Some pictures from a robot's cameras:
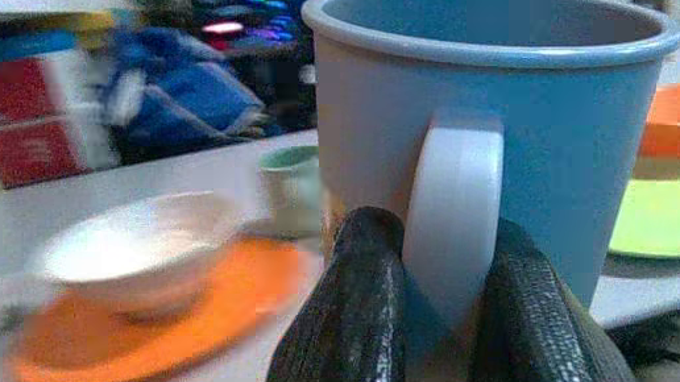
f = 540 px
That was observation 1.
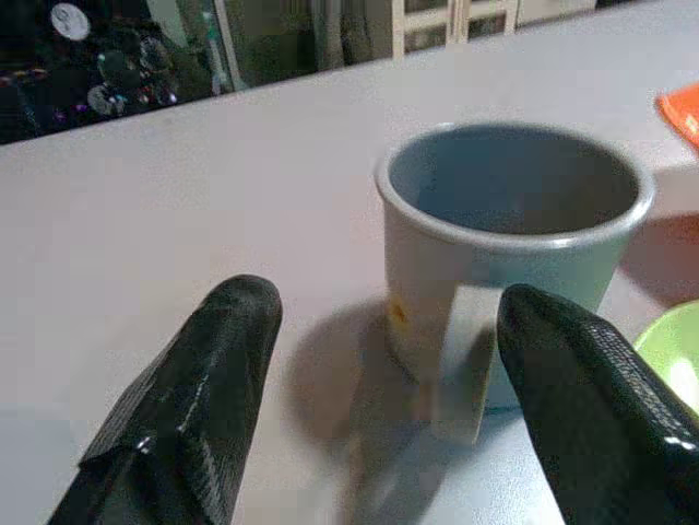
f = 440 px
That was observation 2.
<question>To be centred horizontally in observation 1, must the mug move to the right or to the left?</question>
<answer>Left</answer>
